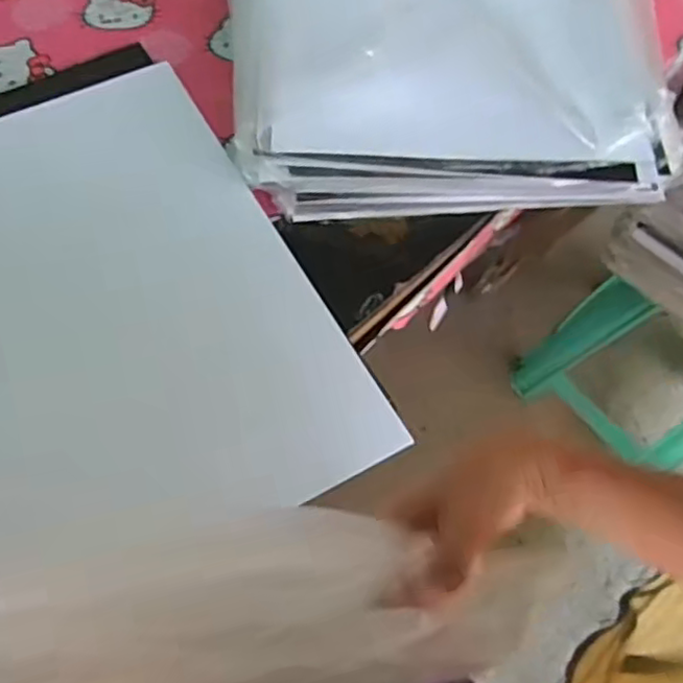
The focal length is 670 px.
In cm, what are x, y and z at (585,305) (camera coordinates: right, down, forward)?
(52.2, -7.7, 150.6)

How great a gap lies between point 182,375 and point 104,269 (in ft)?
0.416

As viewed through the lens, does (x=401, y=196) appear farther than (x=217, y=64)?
No

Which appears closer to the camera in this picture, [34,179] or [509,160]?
[34,179]

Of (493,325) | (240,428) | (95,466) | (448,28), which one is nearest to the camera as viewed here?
(95,466)

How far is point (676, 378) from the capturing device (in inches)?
69.64

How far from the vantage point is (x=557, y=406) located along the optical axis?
1556 millimetres

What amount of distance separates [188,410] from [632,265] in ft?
2.479

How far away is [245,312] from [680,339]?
144.6 centimetres

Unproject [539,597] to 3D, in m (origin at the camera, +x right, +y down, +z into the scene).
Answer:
(0.425, 0.558, 1.487)

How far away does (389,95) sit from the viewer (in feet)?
2.351

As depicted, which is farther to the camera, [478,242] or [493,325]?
[493,325]

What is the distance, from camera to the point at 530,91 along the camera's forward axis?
72.7 cm

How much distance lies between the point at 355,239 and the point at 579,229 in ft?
3.761

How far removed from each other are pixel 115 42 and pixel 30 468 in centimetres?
51.9

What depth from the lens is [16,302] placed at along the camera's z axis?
0.589 metres

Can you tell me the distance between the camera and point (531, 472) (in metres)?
0.402

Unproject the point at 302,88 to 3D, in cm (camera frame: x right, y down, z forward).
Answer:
(-4.2, -26.0, 69.5)

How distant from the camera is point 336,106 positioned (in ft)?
2.301

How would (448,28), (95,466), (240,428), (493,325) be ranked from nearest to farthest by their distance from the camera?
(95,466) < (240,428) < (448,28) < (493,325)

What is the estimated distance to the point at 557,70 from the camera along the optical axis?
733 mm

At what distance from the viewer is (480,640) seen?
1.100ft

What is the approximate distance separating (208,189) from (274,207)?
70 mm
